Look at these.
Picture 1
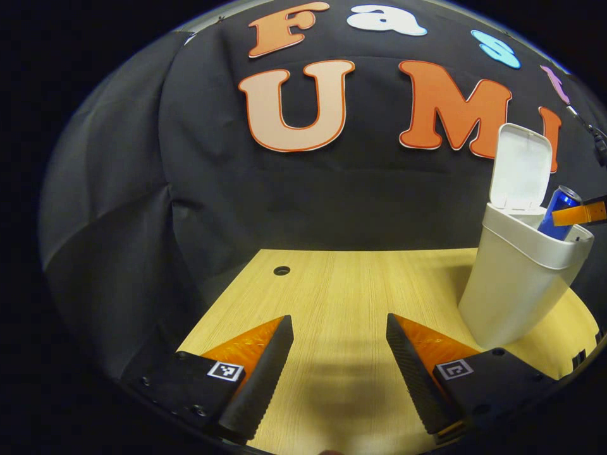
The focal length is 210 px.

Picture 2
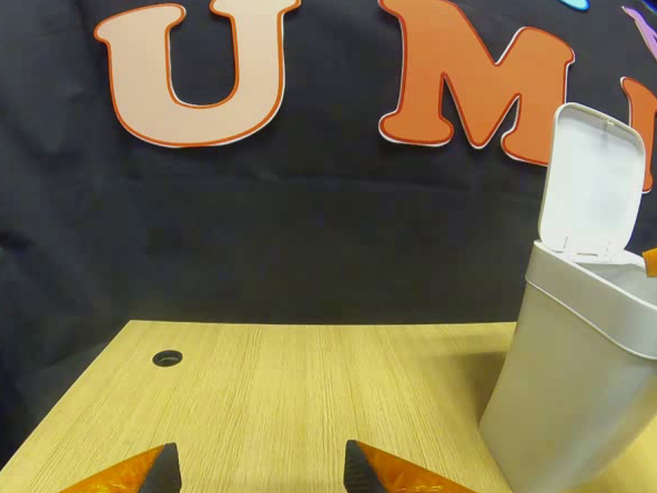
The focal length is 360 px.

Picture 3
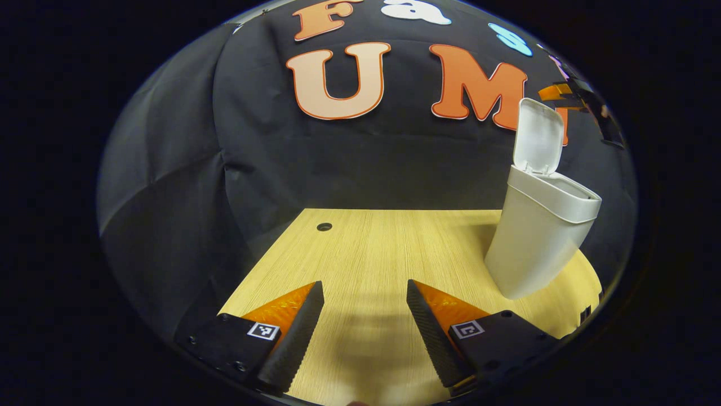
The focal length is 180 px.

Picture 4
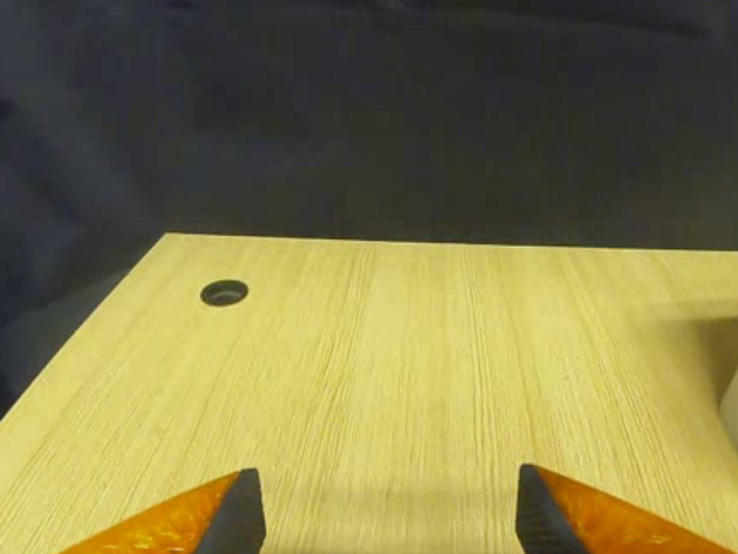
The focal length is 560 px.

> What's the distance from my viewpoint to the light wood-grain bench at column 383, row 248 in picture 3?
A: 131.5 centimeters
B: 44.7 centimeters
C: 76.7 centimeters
B
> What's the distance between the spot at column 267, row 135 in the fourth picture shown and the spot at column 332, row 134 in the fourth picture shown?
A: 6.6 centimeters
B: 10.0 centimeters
A
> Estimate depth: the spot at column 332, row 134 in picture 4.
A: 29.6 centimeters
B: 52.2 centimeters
B
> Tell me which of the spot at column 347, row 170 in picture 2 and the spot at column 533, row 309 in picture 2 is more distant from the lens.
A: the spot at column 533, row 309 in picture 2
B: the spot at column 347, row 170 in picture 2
B
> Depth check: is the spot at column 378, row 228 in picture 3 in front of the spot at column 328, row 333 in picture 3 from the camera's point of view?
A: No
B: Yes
A
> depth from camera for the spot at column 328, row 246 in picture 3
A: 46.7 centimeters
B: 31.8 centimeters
A
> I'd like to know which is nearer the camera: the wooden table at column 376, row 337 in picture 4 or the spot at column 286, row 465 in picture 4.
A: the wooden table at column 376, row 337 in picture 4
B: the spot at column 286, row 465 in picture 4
B
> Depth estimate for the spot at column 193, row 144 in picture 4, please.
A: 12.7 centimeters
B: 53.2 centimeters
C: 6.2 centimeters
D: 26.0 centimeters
B
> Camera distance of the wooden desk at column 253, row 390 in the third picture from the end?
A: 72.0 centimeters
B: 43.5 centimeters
B
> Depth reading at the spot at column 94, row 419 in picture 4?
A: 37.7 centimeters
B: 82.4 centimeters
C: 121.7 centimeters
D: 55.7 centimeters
A
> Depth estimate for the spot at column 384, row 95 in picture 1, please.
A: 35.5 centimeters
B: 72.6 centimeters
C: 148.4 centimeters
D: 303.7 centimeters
A
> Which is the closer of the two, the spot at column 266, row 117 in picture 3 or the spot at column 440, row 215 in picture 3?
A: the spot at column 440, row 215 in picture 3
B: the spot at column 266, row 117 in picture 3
B
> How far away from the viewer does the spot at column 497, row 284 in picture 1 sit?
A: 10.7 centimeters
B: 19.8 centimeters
B
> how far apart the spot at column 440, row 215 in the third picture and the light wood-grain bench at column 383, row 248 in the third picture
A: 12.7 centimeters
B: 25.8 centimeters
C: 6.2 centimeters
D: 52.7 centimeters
B
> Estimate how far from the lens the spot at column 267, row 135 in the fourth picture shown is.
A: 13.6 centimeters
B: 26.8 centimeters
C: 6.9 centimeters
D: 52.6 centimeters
D
